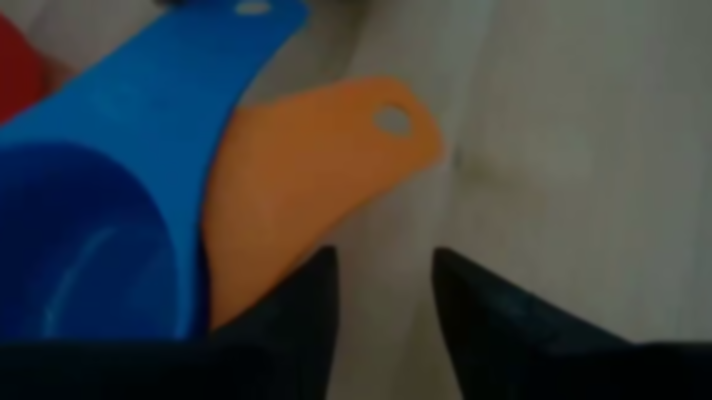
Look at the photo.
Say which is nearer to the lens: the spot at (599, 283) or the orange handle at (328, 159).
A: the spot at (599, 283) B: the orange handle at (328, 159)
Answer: B
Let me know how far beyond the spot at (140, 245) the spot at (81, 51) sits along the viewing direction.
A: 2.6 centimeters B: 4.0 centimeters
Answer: B
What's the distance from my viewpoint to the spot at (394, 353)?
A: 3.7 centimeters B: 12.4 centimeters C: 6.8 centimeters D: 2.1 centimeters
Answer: B
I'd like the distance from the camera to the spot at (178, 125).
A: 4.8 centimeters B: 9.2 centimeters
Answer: B
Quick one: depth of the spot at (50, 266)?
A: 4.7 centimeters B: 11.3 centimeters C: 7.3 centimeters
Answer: B
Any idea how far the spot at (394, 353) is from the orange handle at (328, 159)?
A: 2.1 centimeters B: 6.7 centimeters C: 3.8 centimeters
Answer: B
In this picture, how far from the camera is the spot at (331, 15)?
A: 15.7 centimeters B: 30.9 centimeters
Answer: A
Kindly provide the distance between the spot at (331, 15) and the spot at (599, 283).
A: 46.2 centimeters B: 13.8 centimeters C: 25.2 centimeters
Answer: B
